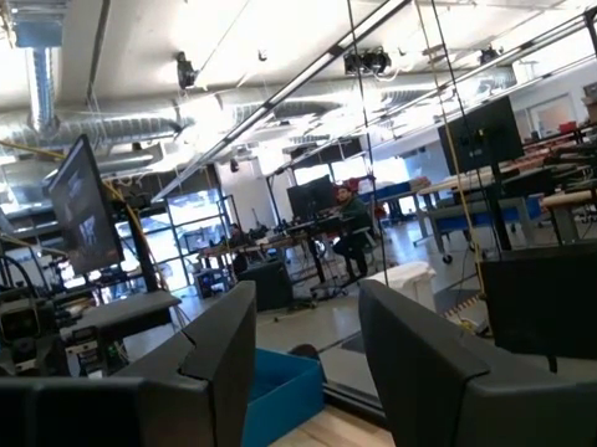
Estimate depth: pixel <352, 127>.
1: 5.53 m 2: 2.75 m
1: 5.53 m

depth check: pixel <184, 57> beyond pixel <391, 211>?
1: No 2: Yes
1: No

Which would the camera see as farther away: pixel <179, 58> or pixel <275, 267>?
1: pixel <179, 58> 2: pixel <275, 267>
2: pixel <275, 267>

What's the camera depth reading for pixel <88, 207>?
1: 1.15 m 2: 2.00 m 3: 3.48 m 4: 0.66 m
1: 1.15 m

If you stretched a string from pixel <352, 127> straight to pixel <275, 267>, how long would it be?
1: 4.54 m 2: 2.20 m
2: 2.20 m

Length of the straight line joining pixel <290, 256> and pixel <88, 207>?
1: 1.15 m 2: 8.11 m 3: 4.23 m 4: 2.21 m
3: 4.23 m

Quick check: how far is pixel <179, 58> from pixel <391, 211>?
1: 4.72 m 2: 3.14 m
2: 3.14 m

